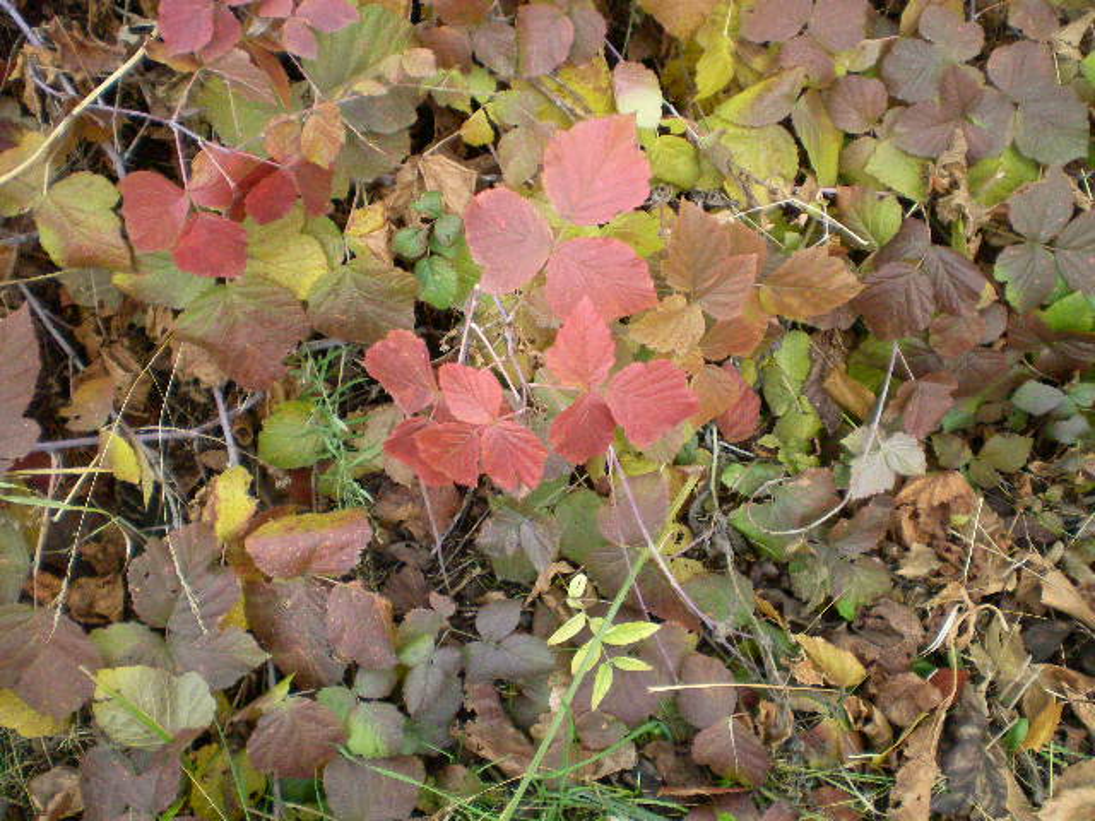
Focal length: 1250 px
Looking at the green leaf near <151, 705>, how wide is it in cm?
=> 3.8 cm
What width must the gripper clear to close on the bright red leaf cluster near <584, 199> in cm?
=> 9.5 cm
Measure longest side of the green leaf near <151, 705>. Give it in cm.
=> 5.8 cm
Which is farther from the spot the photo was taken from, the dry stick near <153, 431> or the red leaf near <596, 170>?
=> the dry stick
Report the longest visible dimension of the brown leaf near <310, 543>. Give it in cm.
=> 6.1 cm
